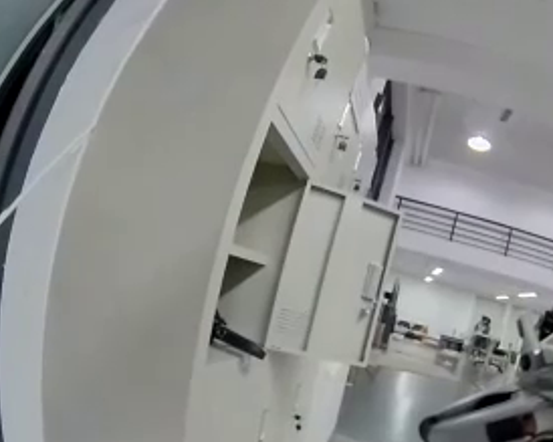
Q1. distance camera the point at (170, 126)
A1. Around 584mm.

Q2. Is the point at (297, 285) less than 570mm from the camera? Reply YES or NO.
A2. NO

Q3. 9000mm — is the point at (400, 273) closer than that to the camera? Reply YES or NO.
A3. YES

Q4. Is it more than 300mm from the camera to the point at (356, 364)? Reply YES or NO.
A4. YES

